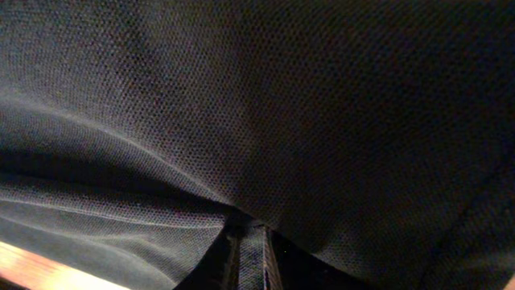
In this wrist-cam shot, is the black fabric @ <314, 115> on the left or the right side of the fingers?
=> Right.
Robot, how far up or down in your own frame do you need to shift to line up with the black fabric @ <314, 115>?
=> Up by 5.1 cm.
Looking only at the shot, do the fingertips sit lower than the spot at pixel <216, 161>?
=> Yes.
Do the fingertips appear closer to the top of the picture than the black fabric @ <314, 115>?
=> No.
